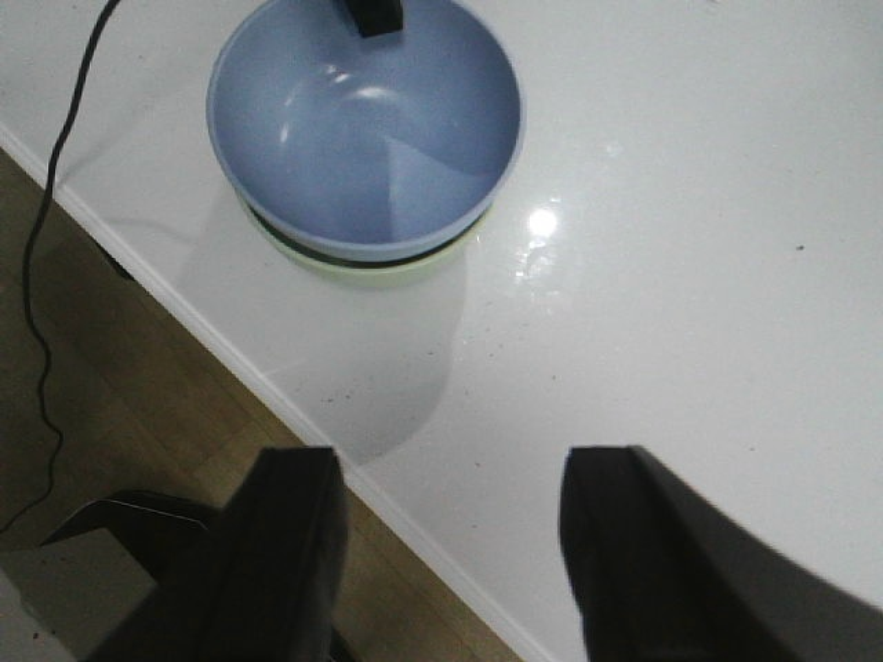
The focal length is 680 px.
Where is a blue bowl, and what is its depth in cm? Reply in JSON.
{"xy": [369, 148], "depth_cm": 37.4}
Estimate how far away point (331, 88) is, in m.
0.364
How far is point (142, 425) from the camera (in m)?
1.080
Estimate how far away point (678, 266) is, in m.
0.385
